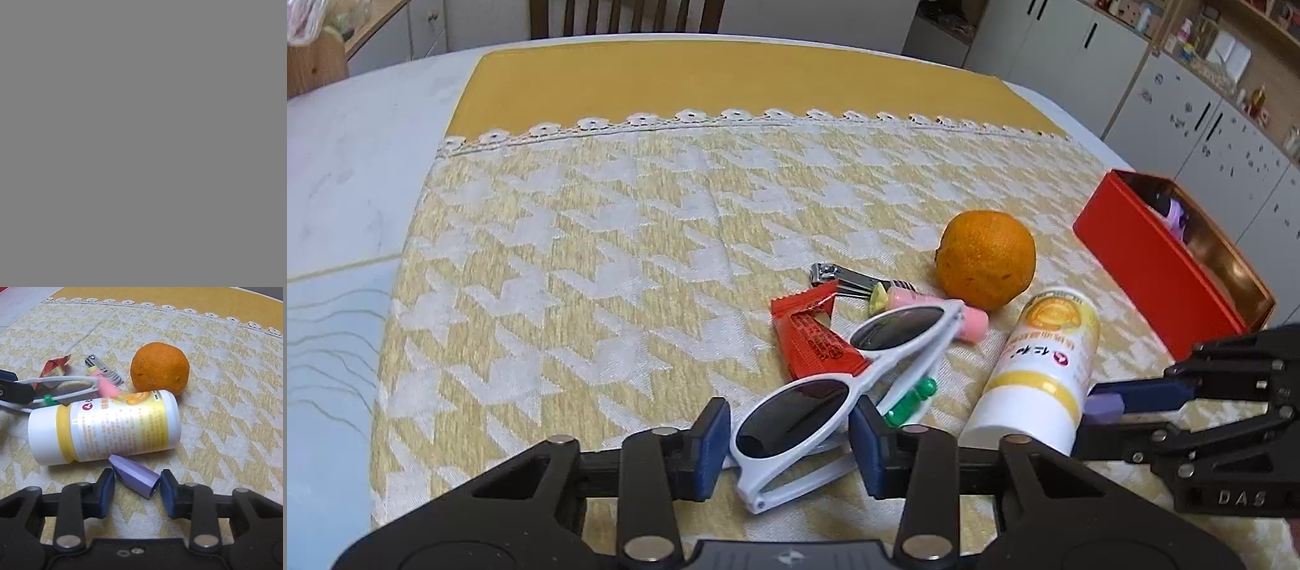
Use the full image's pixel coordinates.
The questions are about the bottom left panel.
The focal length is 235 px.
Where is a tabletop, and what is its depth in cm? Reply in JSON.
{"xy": [237, 381], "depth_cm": 23.8}
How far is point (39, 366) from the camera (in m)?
0.266
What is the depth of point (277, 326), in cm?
32.2
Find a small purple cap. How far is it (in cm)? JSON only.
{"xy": [135, 475], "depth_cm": 14.2}
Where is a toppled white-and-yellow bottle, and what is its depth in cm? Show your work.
Pixel: (105, 427)
Edge pixels: (28, 439), (180, 417)
Size in pixels = √((180 − 28)² + (439 − 417)²) = 154 px
Physical size ≈ 10.7 cm
Depth = focal length × physical size ÷ size in pixels = 235 × 10.7 ÷ 154 = 16.3 cm
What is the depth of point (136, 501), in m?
0.163
